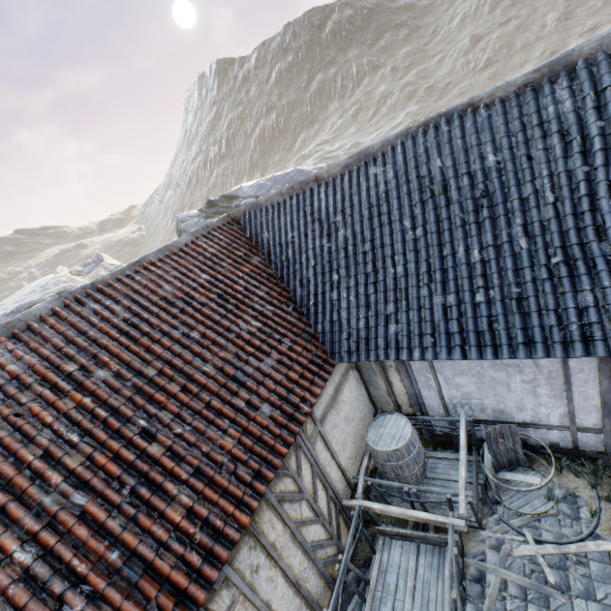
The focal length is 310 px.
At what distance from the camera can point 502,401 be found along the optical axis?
5.65 m

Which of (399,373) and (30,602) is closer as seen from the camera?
(30,602)

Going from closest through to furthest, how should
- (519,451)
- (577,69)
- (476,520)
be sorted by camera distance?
(577,69), (476,520), (519,451)

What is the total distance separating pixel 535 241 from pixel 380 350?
2.69 m

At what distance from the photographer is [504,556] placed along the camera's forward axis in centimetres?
473

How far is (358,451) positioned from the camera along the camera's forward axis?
20.6 feet

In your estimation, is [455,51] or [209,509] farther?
[455,51]

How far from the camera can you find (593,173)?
3.90 m

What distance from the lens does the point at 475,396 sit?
585cm

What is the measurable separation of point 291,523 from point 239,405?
71.7 inches

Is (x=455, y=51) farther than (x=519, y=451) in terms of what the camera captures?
Yes

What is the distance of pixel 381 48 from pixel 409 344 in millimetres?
94011

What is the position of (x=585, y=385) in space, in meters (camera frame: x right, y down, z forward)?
(4.36, 1.25, 4.82)

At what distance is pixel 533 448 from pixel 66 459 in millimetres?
7402

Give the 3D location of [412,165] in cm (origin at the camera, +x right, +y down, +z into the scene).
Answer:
(182, -240, 529)

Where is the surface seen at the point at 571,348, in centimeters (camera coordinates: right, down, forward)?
(326, 52, 379)

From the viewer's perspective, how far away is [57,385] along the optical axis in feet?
13.5

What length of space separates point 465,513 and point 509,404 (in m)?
2.13

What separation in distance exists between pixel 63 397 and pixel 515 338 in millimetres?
6022

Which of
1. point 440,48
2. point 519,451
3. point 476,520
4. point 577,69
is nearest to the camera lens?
point 577,69

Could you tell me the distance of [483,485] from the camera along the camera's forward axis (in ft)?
18.4

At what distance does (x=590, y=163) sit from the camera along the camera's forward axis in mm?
3930

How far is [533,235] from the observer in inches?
165
